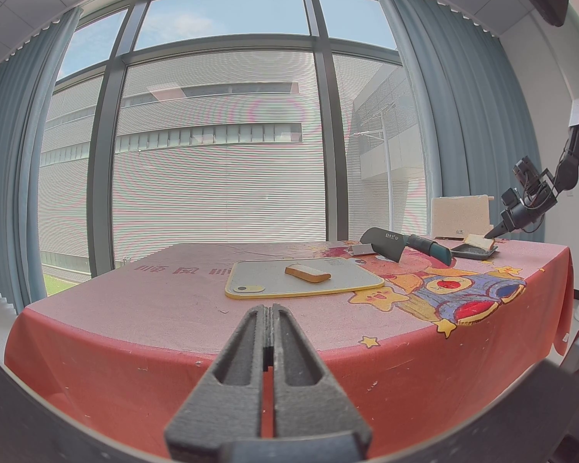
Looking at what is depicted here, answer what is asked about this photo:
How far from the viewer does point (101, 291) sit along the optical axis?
8.98 inches

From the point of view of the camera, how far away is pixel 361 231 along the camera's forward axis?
3.807 ft

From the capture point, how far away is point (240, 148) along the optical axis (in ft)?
3.493

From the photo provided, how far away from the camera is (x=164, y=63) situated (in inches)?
36.45

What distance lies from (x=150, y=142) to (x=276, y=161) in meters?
0.817

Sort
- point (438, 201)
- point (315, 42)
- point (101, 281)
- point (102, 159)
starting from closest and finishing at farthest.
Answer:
1. point (101, 281)
2. point (438, 201)
3. point (102, 159)
4. point (315, 42)

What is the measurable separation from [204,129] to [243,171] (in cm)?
36.3

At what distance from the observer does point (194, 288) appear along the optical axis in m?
0.296

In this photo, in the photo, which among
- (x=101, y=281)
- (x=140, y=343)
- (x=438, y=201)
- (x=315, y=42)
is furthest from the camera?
(x=315, y=42)

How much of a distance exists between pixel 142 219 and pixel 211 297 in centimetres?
113.2

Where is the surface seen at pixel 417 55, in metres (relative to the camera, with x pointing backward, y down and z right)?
(-0.909, -1.102, 0.893)

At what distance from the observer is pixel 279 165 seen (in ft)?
3.615

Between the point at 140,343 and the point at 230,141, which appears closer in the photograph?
the point at 140,343

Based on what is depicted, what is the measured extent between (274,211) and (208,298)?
2.923 feet

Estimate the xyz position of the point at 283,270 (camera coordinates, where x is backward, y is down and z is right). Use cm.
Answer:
(-39.9, 7.8, -1.0)

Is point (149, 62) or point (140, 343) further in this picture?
point (149, 62)

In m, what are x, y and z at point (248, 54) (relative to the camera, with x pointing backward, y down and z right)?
(-0.989, -1.152, -0.232)

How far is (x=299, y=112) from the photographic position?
107.6cm

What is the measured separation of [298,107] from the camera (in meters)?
1.072

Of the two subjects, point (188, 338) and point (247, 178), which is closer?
point (188, 338)

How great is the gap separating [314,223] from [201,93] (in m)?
1.069

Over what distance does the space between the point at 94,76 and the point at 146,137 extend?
0.823 m

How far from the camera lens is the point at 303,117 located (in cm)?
108.3
